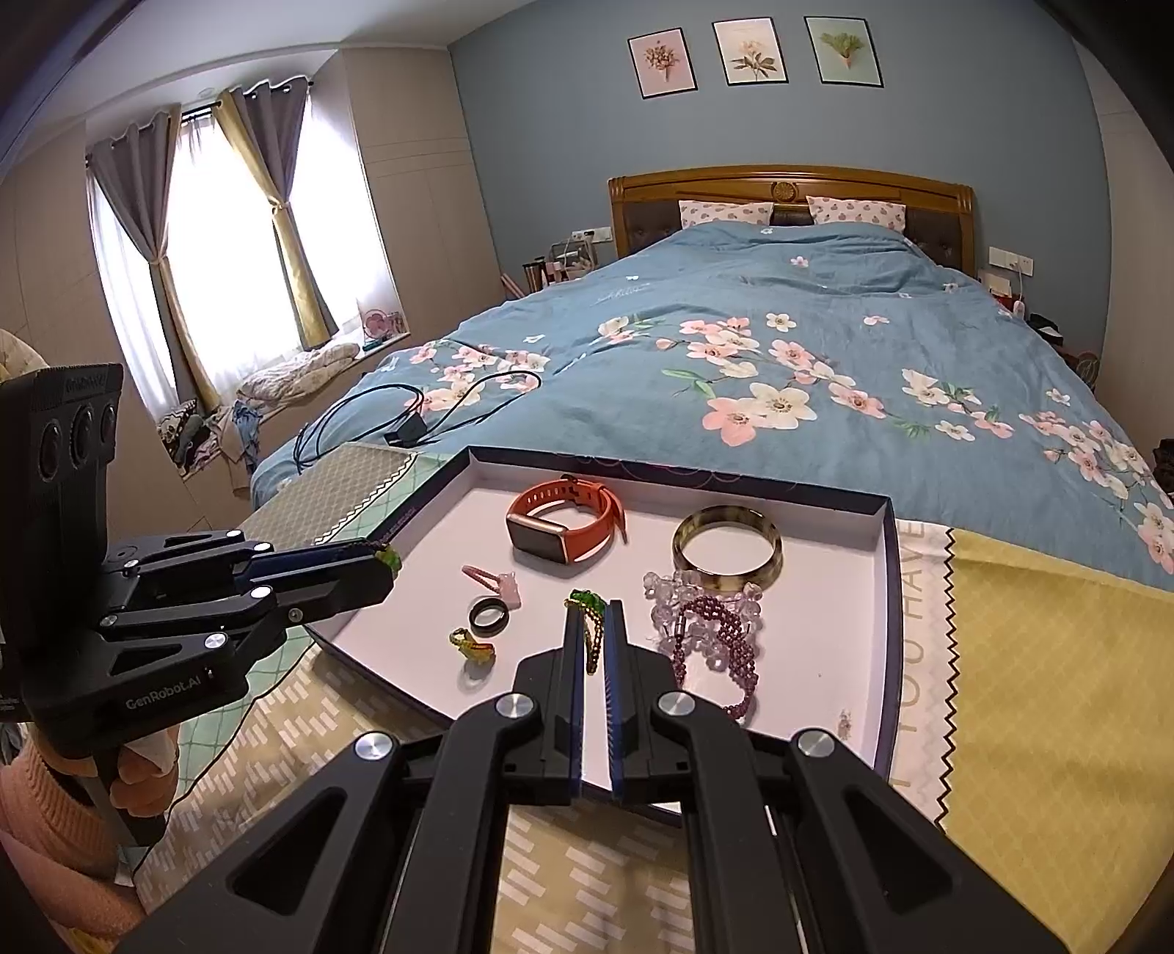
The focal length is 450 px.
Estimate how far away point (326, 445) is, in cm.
80.1
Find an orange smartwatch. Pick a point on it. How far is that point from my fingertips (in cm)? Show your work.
Where the fingertips would meet: pixel (593, 632), depth ≈ 12.9 cm
Orange smartwatch: pixel (532, 534), depth ≈ 25.5 cm
Ahead = object depth - fingertip depth = 25.5 - 12.9 = 12.6 cm
Right of the fingertips ≈ -3.4 cm
Down from the fingertips ≈ -2.2 cm
Total distance = √(ahead² + right² + down²) = √(12.6² + (-3.4)² + (-2.2)²) = 13.2 cm
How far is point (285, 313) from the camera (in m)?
1.90
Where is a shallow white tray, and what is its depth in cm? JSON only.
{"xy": [829, 637], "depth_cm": 18.6}
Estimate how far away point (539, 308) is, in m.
1.18
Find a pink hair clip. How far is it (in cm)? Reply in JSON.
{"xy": [503, 584], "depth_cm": 24.0}
